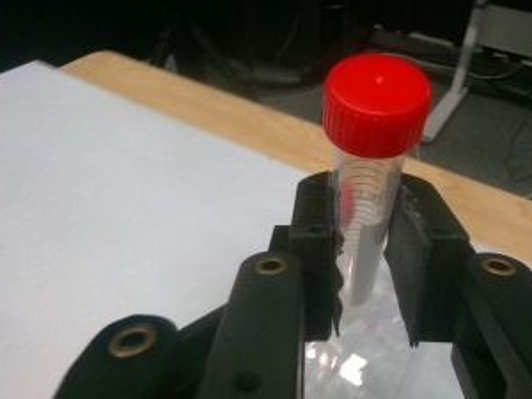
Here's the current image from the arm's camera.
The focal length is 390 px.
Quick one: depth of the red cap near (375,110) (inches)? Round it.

2

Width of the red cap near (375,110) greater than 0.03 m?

no

